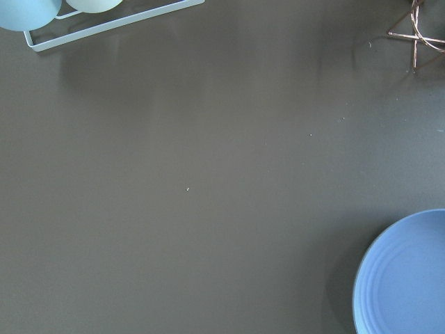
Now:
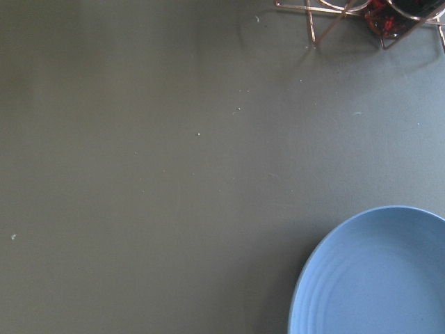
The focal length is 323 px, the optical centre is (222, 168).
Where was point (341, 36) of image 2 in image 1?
[439, 63]
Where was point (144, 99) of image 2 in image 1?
[276, 104]
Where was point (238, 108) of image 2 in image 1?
[343, 118]
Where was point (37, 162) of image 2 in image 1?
[203, 142]
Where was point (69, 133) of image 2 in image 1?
[224, 125]
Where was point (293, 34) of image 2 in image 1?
[398, 59]
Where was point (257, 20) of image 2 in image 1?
[369, 45]
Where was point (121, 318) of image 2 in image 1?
[245, 250]
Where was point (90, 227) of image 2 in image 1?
[232, 190]
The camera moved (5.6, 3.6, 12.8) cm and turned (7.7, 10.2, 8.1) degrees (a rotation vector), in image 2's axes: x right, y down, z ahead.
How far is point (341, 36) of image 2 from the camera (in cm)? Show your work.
Same point in image 1: (439, 63)
Lens distortion: small
Corrected for the turn = (439, 63) rotated by (-7.7, -10.2, -8.1) degrees = (346, 94)
Parallax in y = 94 - 36 = 58 px
Pixels from centre = 94 - 168 = -74 px
Depth = (focal length × move down - pixels from centre × move ahead) / parallax = (323 × 3.6 - (-74) × 12.8) / 58 = (1162.8 - (-947.2)) / 58 = 2110 / 58 = 36.4 cm
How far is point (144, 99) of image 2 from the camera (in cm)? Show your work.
Same point in image 1: (276, 104)
Lens distortion: small
Corrected for the turn = (276, 104) rotated by (-7.7, -10.2, -8.1) degrees = (211, 146)
Parallax in x = 211 - 144 = 67 px
Pixels from centre = 211 - 222 = -11 px
Depth = (focal length × move right - pixels from centre × move ahead) / parallax = (323 × 5.6 - (-11) × 12.8) / 67 = (1808.8 - (-140.8)) / 67 = 1949.6 / 67 = 29.1 cm
